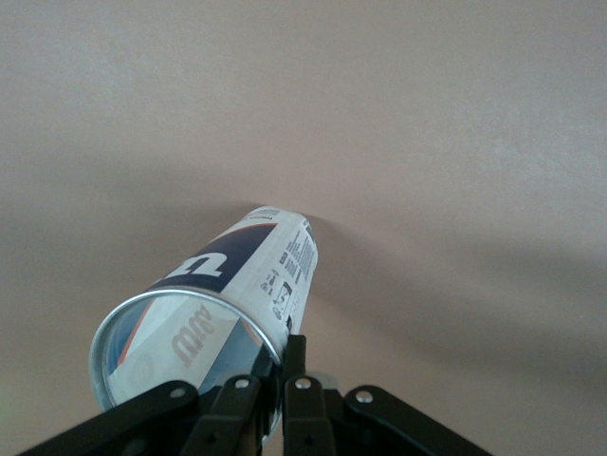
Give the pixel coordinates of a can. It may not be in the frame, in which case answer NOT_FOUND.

x=236, y=281

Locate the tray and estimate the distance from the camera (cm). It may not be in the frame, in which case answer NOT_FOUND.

NOT_FOUND

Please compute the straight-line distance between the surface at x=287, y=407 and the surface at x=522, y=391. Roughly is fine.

36 centimetres

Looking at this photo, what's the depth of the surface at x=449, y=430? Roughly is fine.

10 centimetres

